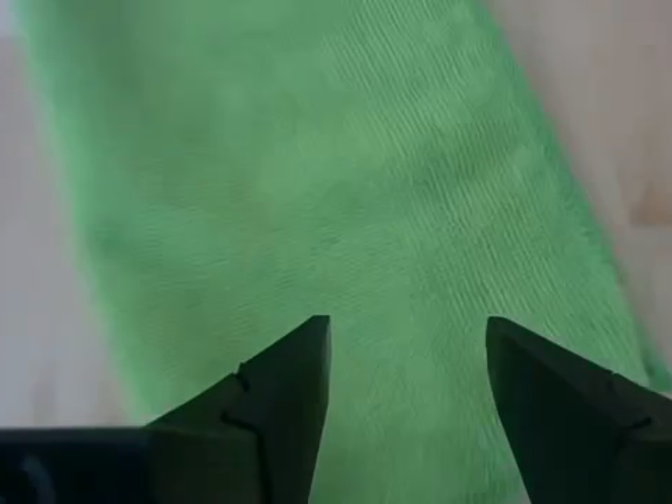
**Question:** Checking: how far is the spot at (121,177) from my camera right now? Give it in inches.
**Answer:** It's 6.0 inches away.

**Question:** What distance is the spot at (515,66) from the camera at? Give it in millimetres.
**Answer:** That's 152 millimetres.

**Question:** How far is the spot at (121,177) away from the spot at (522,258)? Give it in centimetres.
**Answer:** Looks like 13.2 centimetres.

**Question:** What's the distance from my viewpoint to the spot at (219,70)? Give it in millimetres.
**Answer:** Depth: 157 millimetres.

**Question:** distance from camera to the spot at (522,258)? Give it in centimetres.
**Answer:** Around 13.9 centimetres.

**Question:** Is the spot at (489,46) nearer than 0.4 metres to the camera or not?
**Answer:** Yes

